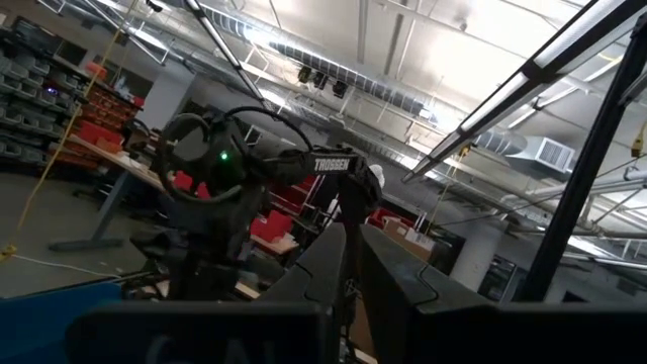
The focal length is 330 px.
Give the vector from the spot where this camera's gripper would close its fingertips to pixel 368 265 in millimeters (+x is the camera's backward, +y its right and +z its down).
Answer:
(21, 1, 3)

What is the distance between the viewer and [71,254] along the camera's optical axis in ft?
8.05

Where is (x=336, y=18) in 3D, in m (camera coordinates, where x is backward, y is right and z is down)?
(-3.157, 0.100, -1.614)

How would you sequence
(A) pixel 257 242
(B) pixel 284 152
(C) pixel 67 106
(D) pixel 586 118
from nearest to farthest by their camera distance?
(B) pixel 284 152, (A) pixel 257 242, (D) pixel 586 118, (C) pixel 67 106

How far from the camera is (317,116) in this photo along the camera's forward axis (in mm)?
4604

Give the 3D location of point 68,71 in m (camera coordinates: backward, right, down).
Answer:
(-3.379, -2.690, -1.190)

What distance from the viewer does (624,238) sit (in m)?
3.65

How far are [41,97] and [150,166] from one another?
157.7 centimetres

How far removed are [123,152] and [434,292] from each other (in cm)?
335.4

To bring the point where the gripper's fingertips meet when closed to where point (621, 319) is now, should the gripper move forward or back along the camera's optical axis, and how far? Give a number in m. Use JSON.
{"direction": "back", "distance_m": 0.074}

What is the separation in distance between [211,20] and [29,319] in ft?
13.25

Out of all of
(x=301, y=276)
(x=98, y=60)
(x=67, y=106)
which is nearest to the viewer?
(x=301, y=276)

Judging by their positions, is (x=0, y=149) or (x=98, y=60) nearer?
(x=0, y=149)

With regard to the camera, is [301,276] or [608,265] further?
[608,265]

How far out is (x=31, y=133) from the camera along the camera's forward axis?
3284mm

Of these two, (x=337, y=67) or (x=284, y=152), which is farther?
(x=337, y=67)

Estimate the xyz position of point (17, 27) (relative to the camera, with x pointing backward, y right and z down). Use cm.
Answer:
(-303.2, -287.3, -146.8)

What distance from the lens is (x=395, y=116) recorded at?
4117 millimetres

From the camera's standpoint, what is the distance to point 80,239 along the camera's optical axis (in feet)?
8.99

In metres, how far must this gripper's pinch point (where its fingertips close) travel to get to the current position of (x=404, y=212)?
4.56

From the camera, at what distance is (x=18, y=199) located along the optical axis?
288.3cm

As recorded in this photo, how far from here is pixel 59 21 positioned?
3.48 meters

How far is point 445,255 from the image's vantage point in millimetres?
4495

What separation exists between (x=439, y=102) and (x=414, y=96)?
0.26 metres

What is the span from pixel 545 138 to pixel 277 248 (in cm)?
273.5

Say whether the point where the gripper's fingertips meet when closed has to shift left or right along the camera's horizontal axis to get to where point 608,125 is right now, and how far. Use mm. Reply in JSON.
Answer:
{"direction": "right", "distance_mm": 582}

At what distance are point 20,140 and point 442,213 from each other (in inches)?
194.42
